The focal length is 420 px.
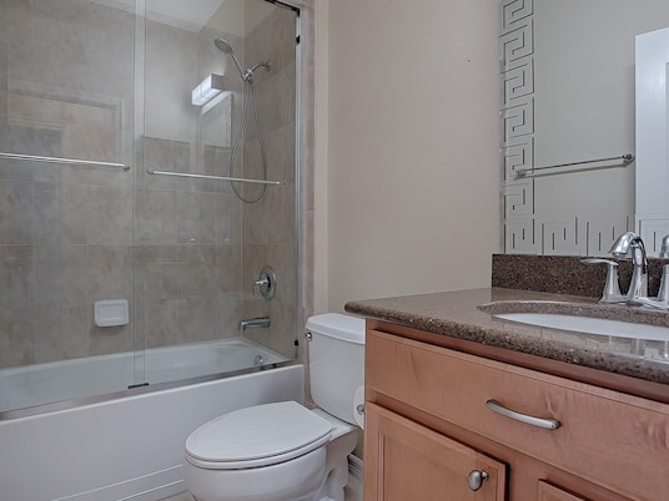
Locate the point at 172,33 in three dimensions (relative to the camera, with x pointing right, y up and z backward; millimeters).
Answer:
(-852, 1143, -2206)

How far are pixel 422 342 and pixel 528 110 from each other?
0.82 metres

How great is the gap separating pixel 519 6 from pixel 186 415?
1.88 m

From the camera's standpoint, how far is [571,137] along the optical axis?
1137mm

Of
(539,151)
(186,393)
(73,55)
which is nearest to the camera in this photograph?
(539,151)

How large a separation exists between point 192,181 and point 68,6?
101 centimetres

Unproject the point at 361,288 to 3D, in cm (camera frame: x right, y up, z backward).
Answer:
(11, -17, -181)

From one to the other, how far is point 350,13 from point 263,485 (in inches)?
73.6

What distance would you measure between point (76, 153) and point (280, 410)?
164 centimetres

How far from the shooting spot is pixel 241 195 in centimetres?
232

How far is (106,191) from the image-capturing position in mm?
2141

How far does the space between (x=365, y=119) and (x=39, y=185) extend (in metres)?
1.60

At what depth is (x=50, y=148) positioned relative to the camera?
202 centimetres

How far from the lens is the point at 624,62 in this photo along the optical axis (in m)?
1.04

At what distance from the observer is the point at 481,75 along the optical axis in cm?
134

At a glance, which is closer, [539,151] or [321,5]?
[539,151]

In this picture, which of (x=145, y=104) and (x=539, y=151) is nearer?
(x=539, y=151)

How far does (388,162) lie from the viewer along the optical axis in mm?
1664

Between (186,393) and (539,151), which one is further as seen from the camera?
(186,393)

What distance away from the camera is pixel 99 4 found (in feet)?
6.89

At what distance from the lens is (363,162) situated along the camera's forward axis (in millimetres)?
1796

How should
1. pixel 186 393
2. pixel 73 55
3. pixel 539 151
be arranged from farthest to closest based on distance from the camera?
pixel 73 55 > pixel 186 393 > pixel 539 151

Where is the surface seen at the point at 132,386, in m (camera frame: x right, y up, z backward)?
(-0.85, -0.58, -1.72)
